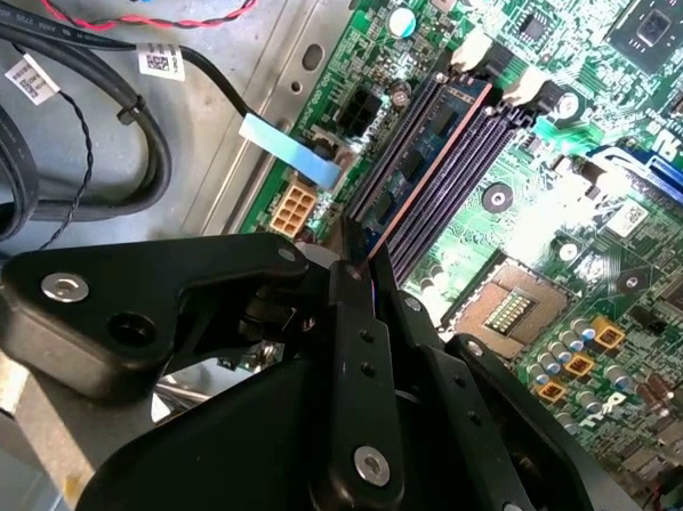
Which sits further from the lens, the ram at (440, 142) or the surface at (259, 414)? ram at (440, 142)
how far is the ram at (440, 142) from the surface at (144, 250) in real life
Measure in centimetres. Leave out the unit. 10.9
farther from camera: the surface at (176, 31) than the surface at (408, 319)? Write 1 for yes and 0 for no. 1
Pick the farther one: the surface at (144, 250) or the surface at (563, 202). surface at (563, 202)
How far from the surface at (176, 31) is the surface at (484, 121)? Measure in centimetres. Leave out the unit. 11.1
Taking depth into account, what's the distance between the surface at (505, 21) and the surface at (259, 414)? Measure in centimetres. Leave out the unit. 14.3
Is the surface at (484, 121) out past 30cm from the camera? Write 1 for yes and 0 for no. 0
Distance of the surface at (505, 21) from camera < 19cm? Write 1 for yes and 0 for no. 1
